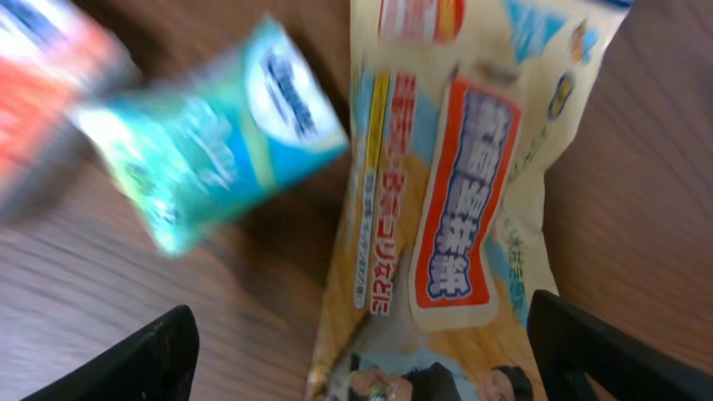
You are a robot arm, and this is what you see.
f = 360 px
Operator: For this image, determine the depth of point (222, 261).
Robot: ~14.6 centimetres
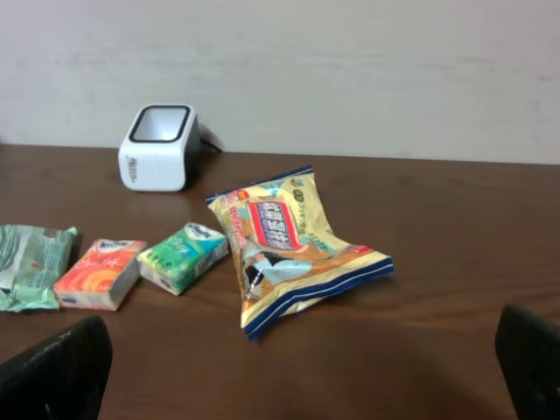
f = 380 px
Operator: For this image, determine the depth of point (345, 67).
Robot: ~53.5 centimetres
